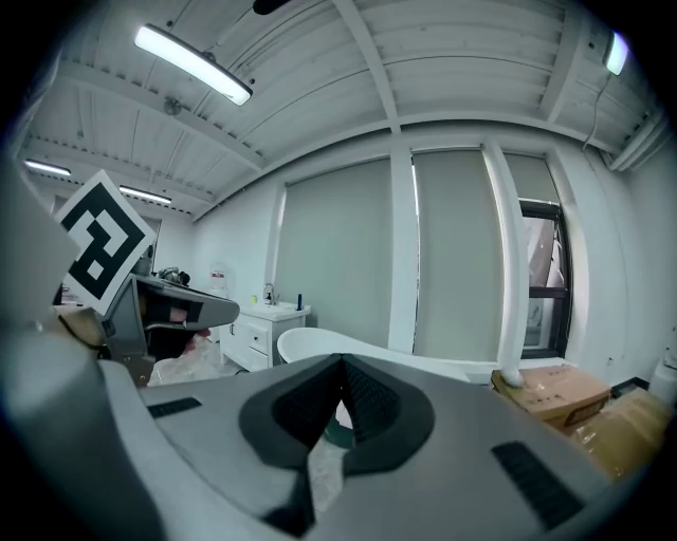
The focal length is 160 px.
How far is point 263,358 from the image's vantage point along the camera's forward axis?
123.8 cm

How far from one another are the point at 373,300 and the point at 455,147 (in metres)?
1.860

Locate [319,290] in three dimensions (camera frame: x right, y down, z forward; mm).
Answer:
(-242, 153, 1790)

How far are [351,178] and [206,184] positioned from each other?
122.01 inches

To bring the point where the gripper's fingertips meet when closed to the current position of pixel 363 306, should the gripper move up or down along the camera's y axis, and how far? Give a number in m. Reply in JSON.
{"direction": "down", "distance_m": 0.248}

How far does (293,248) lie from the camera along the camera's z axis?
2030 millimetres

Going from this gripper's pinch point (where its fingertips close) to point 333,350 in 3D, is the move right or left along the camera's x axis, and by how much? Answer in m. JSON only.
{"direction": "left", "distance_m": 0.062}

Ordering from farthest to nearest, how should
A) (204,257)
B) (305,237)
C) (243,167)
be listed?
(204,257), (243,167), (305,237)

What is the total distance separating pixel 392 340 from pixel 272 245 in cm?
189.5

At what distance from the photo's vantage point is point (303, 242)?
1.965m

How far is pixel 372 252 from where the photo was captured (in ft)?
5.111

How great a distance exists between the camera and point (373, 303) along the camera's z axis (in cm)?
151.1

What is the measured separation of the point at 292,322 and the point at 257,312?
34.3 cm

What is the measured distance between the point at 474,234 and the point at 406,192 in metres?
0.720

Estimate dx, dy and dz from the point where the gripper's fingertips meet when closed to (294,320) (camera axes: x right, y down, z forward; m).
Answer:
(-0.449, 0.379, 1.392)

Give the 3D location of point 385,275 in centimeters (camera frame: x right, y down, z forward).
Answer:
(41.8, -1.2, 148.4)

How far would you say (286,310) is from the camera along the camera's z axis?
1577 mm

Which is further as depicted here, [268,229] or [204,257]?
[204,257]

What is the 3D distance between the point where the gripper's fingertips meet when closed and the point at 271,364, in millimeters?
1415

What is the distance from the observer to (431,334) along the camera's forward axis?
1.259 meters

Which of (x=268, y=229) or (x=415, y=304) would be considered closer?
(x=415, y=304)

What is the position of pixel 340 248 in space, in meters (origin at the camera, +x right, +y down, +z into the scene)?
(-0.014, -0.302, 1.723)

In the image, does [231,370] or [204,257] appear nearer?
[231,370]

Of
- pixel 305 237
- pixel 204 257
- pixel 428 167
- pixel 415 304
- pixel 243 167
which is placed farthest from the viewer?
pixel 204 257

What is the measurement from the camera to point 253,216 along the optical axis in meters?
2.295

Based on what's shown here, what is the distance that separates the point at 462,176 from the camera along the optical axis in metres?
1.205

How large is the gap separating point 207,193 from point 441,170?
4410 millimetres
